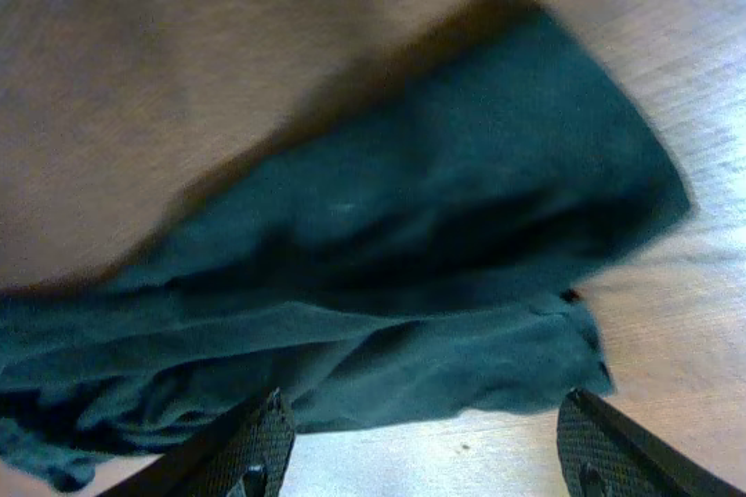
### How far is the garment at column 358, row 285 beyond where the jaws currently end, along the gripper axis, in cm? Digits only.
8.2

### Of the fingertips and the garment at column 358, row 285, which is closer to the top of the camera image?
the garment at column 358, row 285

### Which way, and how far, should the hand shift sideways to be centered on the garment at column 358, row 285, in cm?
left: 2.6

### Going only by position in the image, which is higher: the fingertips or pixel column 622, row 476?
the fingertips

